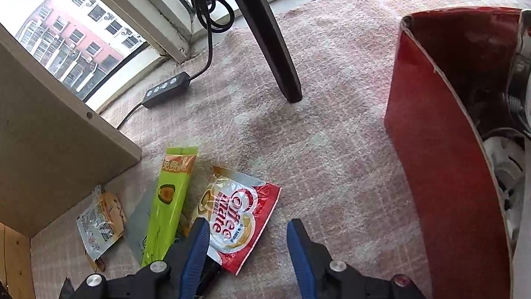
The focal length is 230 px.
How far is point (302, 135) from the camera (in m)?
0.154
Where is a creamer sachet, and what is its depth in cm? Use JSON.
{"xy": [235, 220], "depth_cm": 14.7}
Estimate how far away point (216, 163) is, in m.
0.174
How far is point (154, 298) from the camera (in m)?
0.060
